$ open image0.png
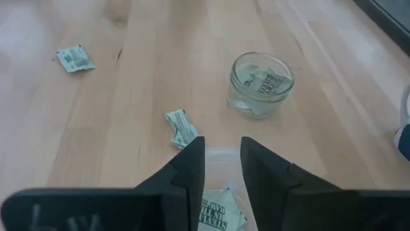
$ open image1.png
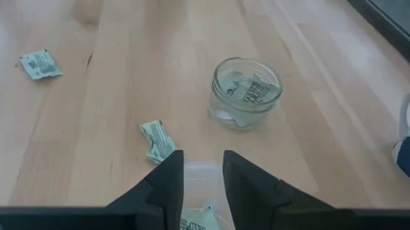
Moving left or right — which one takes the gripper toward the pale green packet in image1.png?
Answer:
Left.
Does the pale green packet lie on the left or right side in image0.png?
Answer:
Left.
